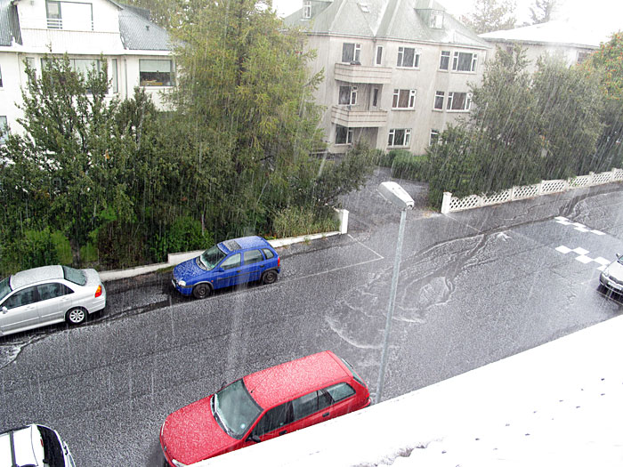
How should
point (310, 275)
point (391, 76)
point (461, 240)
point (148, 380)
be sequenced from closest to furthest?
point (148, 380), point (310, 275), point (461, 240), point (391, 76)

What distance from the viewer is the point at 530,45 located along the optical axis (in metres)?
35.8

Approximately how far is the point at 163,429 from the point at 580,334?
644 cm

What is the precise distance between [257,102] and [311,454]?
515 inches

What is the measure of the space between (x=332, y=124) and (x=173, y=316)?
65.0ft

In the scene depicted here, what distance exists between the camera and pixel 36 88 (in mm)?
13219

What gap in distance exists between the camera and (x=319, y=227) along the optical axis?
58.0ft

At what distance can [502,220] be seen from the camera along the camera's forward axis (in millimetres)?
20094

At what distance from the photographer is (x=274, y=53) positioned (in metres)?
15.9

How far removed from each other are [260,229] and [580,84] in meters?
16.4

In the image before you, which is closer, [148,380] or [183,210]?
[148,380]

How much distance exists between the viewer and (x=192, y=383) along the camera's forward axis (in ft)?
32.8

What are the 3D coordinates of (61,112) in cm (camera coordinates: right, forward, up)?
(-698, 1351, 338)

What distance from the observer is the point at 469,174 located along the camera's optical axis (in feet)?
67.2

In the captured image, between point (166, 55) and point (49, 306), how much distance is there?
16129 millimetres

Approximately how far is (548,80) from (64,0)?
21.4 m

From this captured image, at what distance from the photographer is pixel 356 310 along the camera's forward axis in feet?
42.7

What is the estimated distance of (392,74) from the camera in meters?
29.2

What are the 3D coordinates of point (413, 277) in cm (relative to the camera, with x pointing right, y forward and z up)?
(317, 1502, -136)

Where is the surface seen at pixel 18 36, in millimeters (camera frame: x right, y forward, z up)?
(-12300, 20266, 8250)

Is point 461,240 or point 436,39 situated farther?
point 436,39

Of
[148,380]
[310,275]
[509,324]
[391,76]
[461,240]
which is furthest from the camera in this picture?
[391,76]

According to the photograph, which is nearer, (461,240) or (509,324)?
(509,324)
